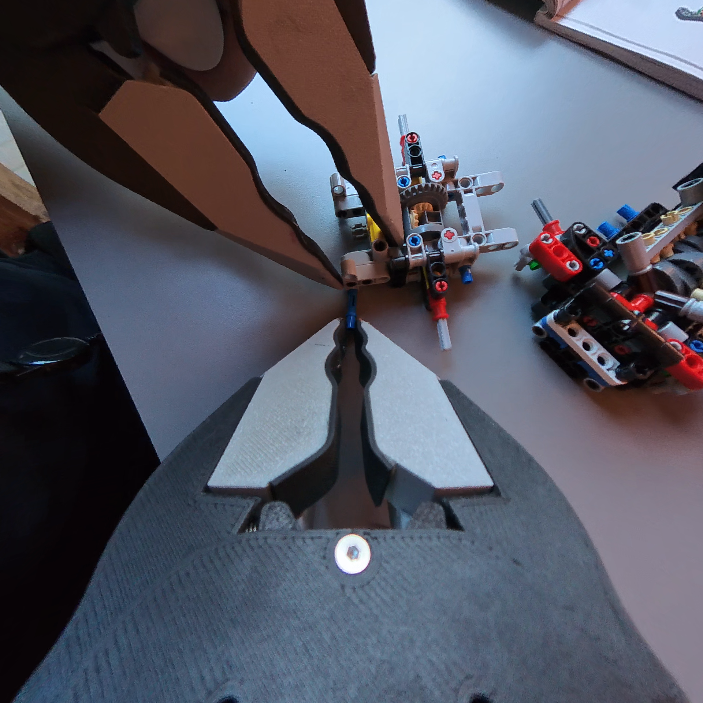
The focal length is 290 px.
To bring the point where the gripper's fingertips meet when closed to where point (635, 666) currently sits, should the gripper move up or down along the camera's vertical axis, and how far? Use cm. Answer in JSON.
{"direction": "down", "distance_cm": 5.8}

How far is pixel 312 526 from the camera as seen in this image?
13.4cm

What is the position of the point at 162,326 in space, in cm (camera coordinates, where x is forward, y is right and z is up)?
(16.3, -10.5, 1.4)

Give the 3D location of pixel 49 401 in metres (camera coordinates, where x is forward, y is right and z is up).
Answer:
(0.180, -0.184, -0.031)

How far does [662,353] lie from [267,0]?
0.555ft

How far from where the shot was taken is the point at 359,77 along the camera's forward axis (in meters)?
0.092

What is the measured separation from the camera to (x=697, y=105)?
0.173m

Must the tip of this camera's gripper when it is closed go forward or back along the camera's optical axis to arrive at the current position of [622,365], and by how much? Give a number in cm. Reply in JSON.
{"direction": "back", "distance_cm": 3.1}

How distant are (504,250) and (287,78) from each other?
0.419 ft

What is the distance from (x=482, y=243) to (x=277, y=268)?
0.355 feet

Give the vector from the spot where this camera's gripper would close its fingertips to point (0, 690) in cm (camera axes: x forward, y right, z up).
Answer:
(3.3, -22.0, -22.7)

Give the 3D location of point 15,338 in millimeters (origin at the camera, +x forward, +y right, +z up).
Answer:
(188, -214, 9)

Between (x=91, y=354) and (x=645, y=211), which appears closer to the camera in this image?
(x=645, y=211)

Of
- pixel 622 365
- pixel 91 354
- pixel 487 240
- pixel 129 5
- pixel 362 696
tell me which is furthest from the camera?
pixel 91 354

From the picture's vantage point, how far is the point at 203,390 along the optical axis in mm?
153

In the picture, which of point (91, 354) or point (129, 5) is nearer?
point (129, 5)

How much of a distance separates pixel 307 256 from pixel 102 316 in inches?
5.13

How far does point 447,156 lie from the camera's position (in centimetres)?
17.7

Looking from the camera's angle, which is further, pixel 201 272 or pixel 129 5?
pixel 201 272

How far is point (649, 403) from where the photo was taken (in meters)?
0.136

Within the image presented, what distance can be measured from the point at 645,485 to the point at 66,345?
310mm

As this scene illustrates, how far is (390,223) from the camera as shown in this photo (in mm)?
128

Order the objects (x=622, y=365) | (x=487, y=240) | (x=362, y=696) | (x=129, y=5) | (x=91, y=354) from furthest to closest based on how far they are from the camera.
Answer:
1. (x=91, y=354)
2. (x=487, y=240)
3. (x=622, y=365)
4. (x=129, y=5)
5. (x=362, y=696)

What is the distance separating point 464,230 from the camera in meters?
0.152

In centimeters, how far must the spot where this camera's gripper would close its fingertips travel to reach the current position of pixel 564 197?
14.0

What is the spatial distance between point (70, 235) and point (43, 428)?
11.7cm

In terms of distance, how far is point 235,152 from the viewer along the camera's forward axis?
9.7 centimetres
